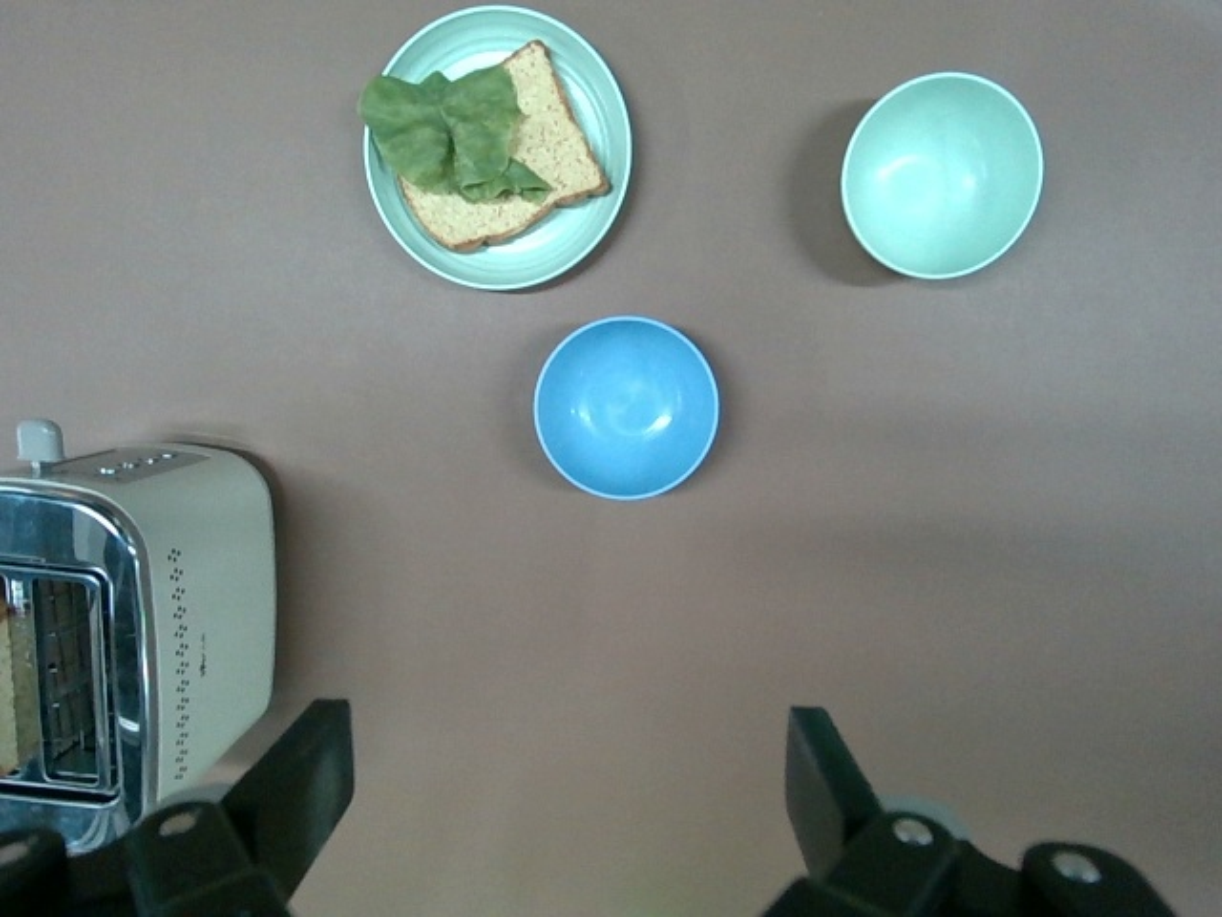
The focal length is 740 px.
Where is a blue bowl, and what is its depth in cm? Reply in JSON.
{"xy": [627, 407], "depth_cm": 58.9}
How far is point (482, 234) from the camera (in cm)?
55.5
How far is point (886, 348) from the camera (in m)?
0.58
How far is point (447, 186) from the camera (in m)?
0.55
